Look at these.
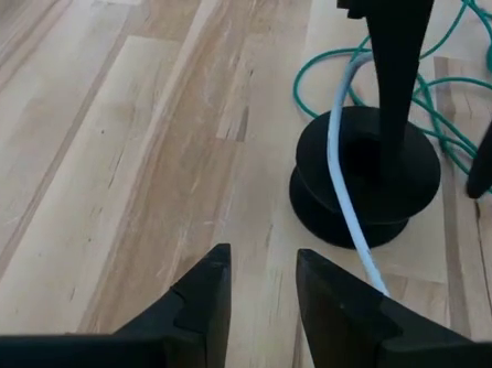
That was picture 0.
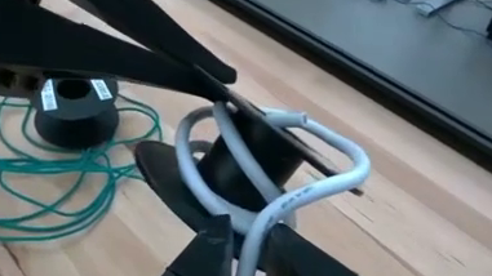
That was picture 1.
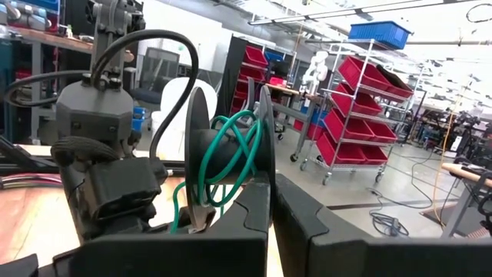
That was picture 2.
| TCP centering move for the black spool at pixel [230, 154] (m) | 0.018 to the left and 0.011 up |
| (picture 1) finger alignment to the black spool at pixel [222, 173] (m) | 0.007 to the left and 0.008 up |
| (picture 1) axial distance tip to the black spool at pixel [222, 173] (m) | 0.025 |
